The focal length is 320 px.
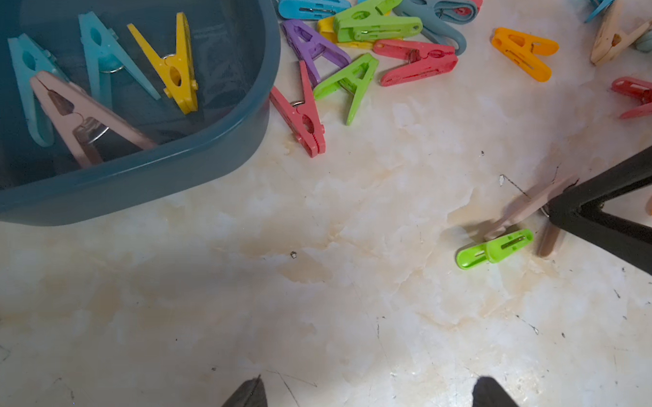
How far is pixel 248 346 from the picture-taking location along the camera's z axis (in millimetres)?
172

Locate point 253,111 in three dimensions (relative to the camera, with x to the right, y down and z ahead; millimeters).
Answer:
(-27, -33, 133)

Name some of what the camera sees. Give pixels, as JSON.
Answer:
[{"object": "box", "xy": [197, 174]}]

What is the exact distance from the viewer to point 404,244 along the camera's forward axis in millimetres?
191

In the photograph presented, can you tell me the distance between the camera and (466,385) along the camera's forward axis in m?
0.17

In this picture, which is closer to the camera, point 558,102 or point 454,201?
point 454,201

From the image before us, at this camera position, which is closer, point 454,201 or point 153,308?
point 153,308

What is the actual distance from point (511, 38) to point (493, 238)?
0.14 metres

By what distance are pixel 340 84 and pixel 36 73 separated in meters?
0.16

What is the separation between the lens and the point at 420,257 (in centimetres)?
18.9

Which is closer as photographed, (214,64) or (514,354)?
(514,354)

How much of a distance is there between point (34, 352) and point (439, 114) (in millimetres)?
250

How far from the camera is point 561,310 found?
18.7 centimetres

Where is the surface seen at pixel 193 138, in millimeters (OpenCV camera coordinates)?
(-48, -22, 128)

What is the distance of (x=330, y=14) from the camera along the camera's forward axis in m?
0.22

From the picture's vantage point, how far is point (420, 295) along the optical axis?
0.603 ft

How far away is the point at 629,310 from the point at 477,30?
0.21 m

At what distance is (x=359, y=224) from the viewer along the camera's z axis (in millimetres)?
192
